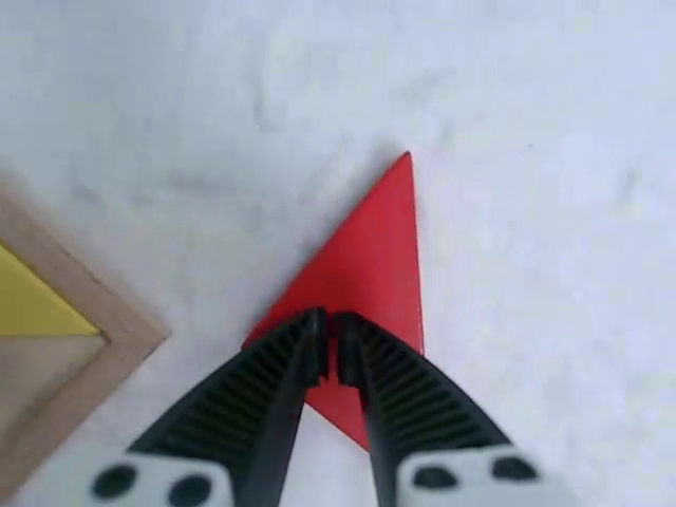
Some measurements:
Q: How far back from the lens is the tray @ (96, 306)?
A: 5.2 in
Q: Depth reading at point (508, 290)?
A: 5.2 in
Q: please estimate depth for the red triangle @ (370, 265)
A: 5.1 in
Q: Is point (34, 74) less than 3 in from the camera?
A: nope
Q: i need the depth for point (327, 304)
A: 5.1 in
